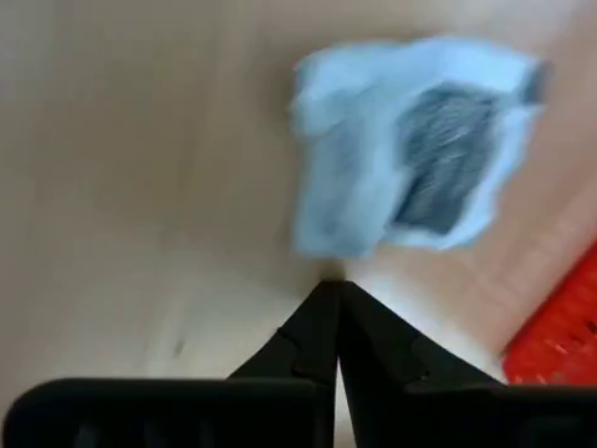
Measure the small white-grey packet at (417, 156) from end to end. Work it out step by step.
Actual size ≈ 4.3 cm
Edge pixels: (415, 40), (419, 246)
Apparent size = √((419 - 415)² + (246 - 40)²) = 206 px
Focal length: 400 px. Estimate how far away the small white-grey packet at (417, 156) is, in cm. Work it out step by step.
Depth = focal length × actual size / apparent size = 400 × 4.3 / 206 = 8.3 cm
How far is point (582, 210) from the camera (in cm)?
11.9
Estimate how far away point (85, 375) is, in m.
0.093
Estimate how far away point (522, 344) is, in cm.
14.4
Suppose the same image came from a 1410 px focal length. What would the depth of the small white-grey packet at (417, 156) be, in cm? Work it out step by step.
Depth = focal length × actual size / apparent size = 1410 × 4.3 / 206 = 29.4 cm
